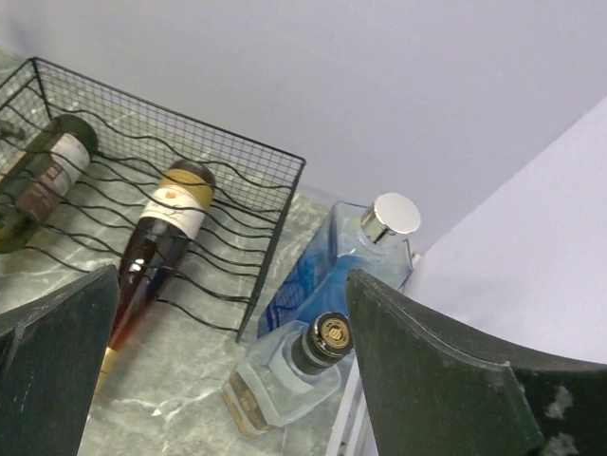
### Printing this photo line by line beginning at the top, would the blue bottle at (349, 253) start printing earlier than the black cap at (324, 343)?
Yes

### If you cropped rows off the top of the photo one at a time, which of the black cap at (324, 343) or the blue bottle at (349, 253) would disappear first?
The blue bottle

